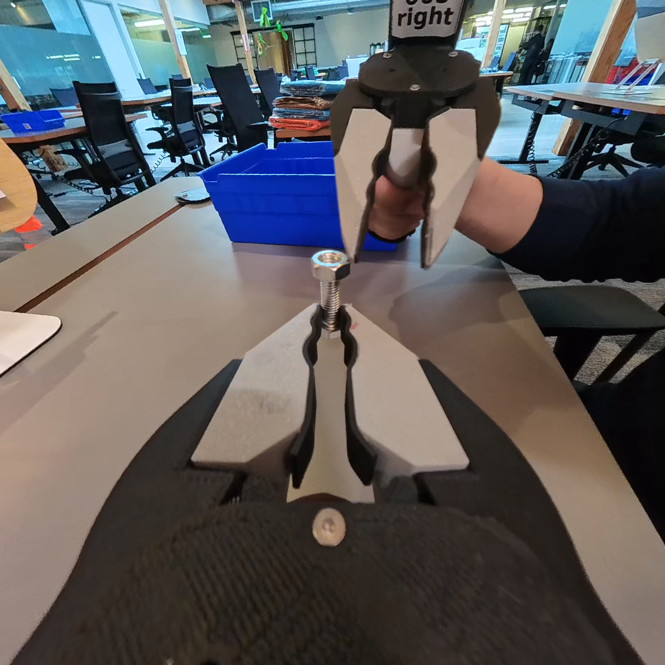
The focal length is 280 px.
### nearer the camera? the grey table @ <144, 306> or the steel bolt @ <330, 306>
The nearer one is the steel bolt.

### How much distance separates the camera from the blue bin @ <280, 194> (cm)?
Estimated at 37.1 centimeters.

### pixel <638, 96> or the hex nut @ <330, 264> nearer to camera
The hex nut @ <330, 264> is nearer.

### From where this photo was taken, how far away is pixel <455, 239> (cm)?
About 42.0 centimeters.

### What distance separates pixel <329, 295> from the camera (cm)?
Pixel <329, 295> sits about 13.2 centimeters away.

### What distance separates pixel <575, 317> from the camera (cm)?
About 36.7 centimeters.

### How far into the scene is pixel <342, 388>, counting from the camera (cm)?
Maybe 23.3 centimeters.

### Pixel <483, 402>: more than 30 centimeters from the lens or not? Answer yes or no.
no

